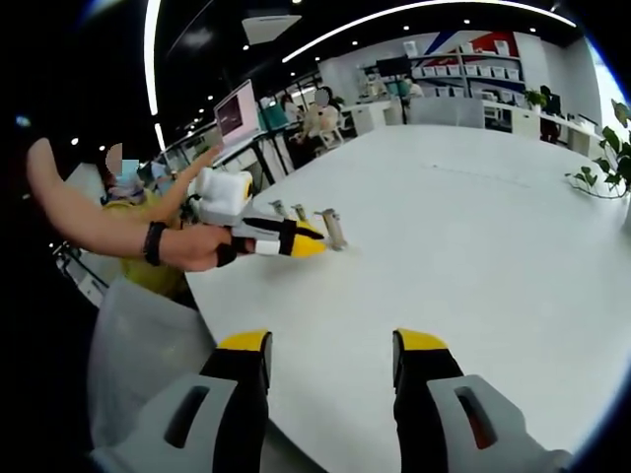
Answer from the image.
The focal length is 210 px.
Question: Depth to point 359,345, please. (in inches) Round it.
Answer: 8

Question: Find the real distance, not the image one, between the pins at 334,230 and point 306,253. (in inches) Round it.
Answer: 2

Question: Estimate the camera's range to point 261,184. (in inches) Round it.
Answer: 94

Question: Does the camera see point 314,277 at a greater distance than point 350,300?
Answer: Yes.

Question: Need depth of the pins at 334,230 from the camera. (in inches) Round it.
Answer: 12

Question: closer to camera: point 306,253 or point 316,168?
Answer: point 306,253

